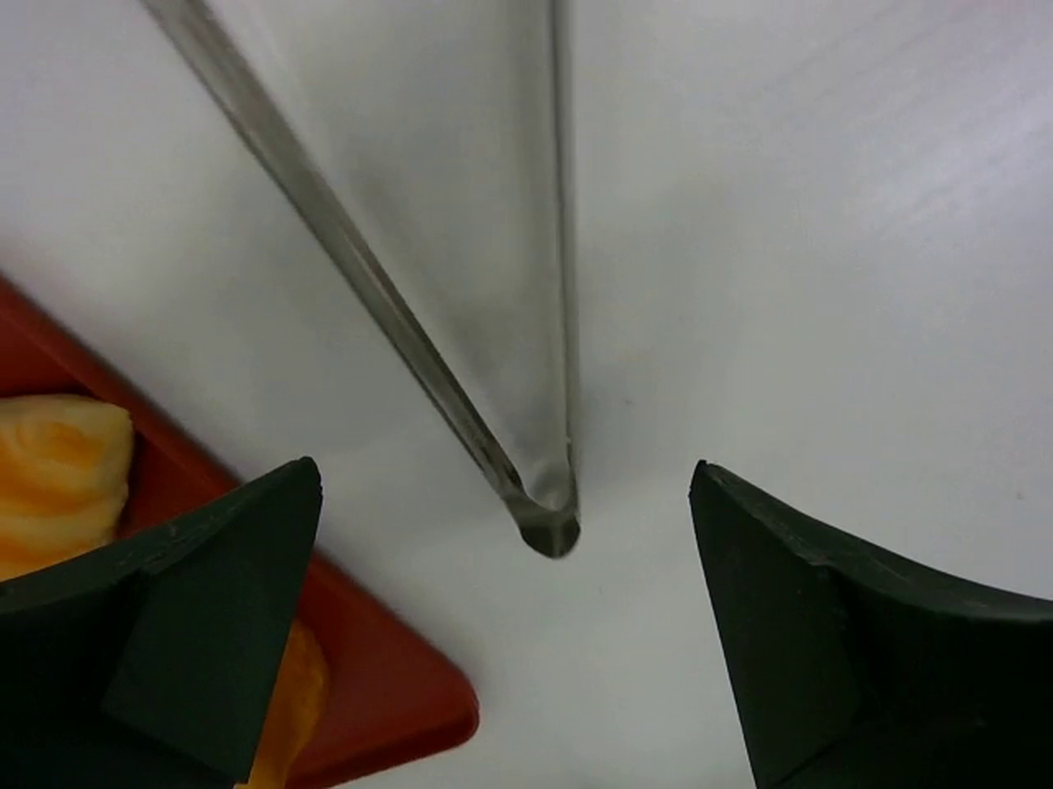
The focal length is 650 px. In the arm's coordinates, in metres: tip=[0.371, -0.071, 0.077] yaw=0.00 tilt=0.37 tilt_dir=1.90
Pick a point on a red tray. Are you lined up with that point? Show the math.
Red tray: pixel (403, 705)
Going straight down, the gripper lands at: (535, 351)
Offset right in the picture ≈ -0.068 m
Offset up in the picture ≈ -0.201 m
Picture right, in the arm's axes = (cos(yaw), sin(yaw)) = (cos(0.00), sin(0.00)) = (1.000, 0.000)
Picture up, in the arm's axes = (-sin(yaw), cos(yaw)) = (0.000, 1.000)
Move = offset right · picture right + offset up · picture up = -0.068 · (1.000, 0.000) + (-0.201) · (0.000, 1.000) = (-0.068, -0.201) m
New position = tip + move = (0.371, -0.071) + (-0.068, -0.201) = (0.303, -0.272) m
Length of the move = √((-0.068)² + (-0.201)²) = 0.212 m
Lined up (within 0.02 m)? 0.212 ≥ 0.02, so no
